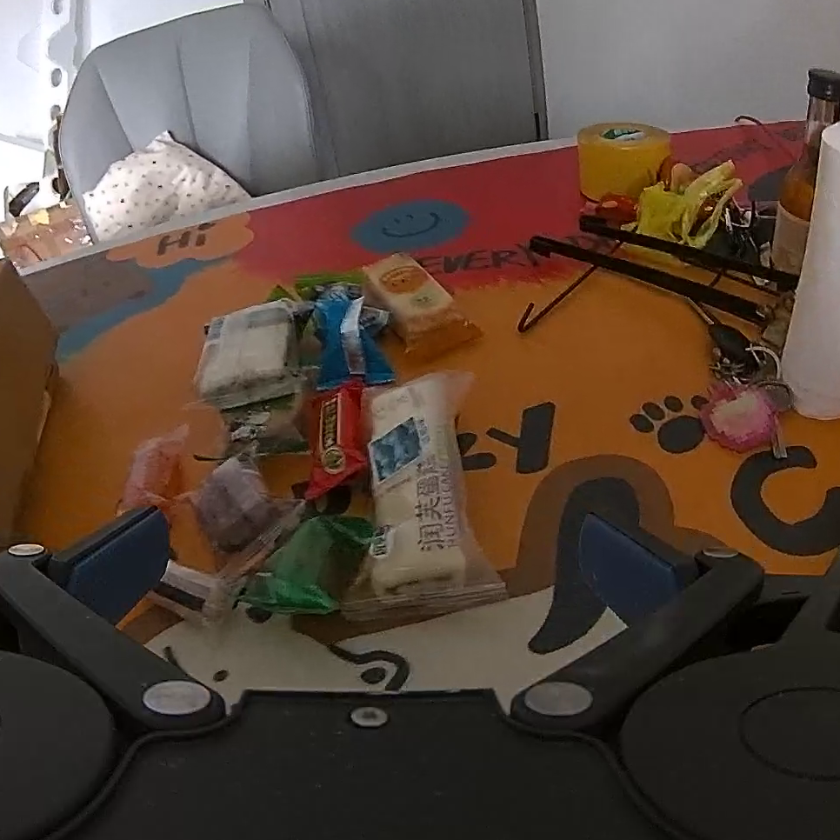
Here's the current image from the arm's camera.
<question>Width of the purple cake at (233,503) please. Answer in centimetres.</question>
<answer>Probably around 3.8 centimetres.</answer>
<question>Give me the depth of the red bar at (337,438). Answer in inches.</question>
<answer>The camera is 12.7 inches from the red bar at (337,438).</answer>
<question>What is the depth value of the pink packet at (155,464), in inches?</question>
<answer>About 13.1 inches.</answer>
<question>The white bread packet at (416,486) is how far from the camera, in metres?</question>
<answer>It's 0.270 metres away.</answer>
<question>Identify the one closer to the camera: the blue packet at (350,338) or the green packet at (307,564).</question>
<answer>That would be the green packet.</answer>
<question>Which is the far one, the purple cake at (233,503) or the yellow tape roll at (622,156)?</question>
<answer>The yellow tape roll is the farther one.</answer>
